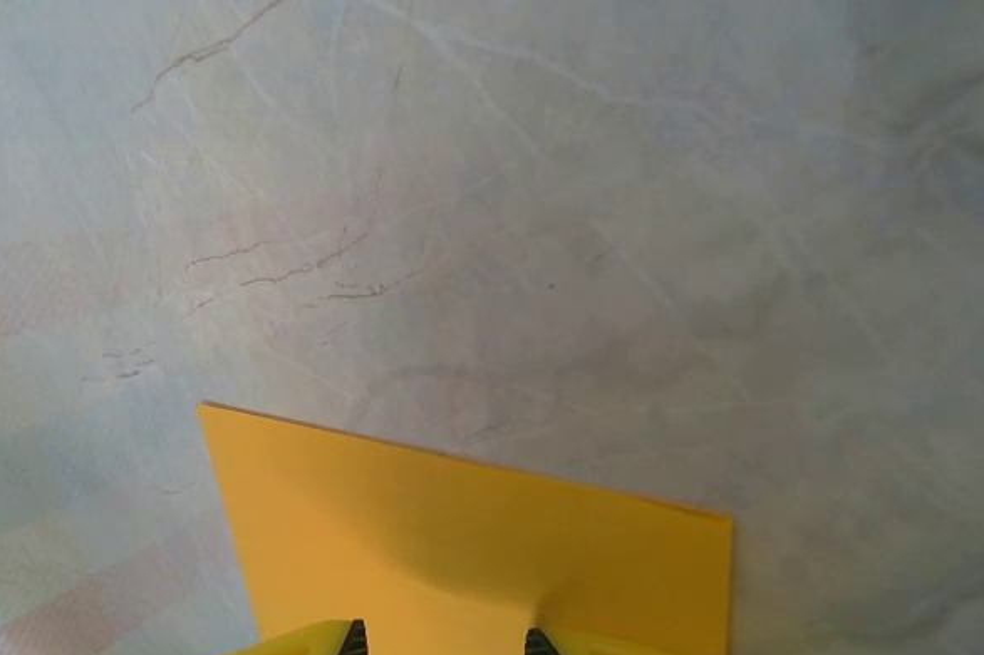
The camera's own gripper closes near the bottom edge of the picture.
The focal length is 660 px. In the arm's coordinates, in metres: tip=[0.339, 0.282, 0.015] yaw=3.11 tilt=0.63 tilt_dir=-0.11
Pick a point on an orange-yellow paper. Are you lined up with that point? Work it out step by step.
Orange-yellow paper: at (456, 553)
Spot straight below the gripper: (476, 629)
Error right in the picture ~ -0.003 m
Error up in the picture ~ 0.013 m
Picture right, in the arm's axes = (cos(yaw), sin(yaw)) = (cos(3.11), sin(3.11)) = (-1.000, 0.032)
Picture up, in the arm's axes = (-sin(yaw), cos(yaw)) = (-0.032, -1.000)
Move = error right * picture right + error up * picture up = -0.003 * (-1.000, 0.032) + 0.013 * (-0.032, -1.000) = (0.003, -0.013) m
Target = tip + move = (0.339, 0.282) + (0.003, -0.013) = (0.342, 0.269) m
Distance to move = sqrt(0.003**2 + (-0.013)**2) = 0.013 m
Lined up (within 0.02 m)? 0.013 < 0.02, so yes
